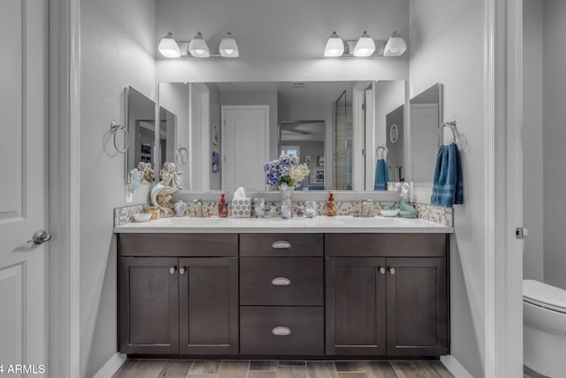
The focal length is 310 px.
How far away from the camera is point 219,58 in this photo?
2.53 m

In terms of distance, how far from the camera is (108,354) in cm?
183

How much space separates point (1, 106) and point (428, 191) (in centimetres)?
236

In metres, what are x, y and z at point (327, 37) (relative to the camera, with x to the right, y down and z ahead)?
(0.36, -1.21, 2.53)

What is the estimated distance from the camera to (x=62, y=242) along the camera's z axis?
147 centimetres

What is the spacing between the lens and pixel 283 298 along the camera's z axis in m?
1.91

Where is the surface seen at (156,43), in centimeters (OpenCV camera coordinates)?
(-102, -117, 250)

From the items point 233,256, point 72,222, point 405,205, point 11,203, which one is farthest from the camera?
point 405,205

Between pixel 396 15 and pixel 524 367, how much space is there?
8.47 feet

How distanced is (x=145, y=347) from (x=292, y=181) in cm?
146

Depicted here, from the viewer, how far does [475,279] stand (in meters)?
1.69

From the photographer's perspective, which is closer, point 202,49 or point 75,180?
point 75,180

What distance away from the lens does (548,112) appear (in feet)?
8.36

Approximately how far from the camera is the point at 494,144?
5.02ft

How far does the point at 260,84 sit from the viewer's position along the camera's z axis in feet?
8.35

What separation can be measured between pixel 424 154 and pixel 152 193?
2.04 metres

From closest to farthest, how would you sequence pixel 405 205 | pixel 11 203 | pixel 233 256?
pixel 11 203 → pixel 233 256 → pixel 405 205

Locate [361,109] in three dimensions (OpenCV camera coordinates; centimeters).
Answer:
(63, -64, 254)

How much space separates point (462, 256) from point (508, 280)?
298 mm

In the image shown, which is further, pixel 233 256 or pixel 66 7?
pixel 233 256

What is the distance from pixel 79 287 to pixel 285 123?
1771 mm

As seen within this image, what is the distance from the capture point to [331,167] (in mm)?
2550
